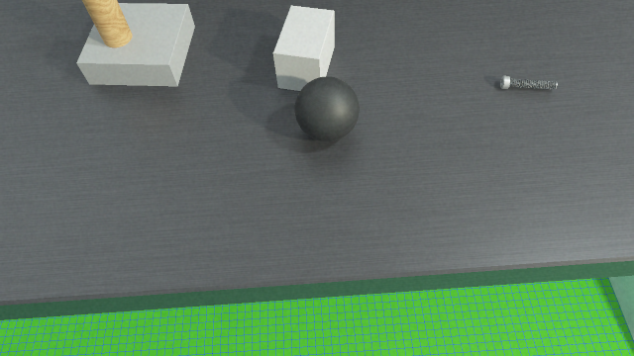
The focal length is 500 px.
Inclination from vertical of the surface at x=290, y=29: 90 degrees
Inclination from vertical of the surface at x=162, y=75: 0 degrees
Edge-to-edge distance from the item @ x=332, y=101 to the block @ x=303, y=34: 0.5 inches
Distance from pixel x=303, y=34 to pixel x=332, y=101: 2.7 inches
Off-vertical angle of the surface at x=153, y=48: 90 degrees
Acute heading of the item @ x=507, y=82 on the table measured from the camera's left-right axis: 7 degrees
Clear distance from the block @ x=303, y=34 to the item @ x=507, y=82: 5.0 inches
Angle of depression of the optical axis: 58 degrees
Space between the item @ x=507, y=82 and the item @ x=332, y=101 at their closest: 4.3 inches
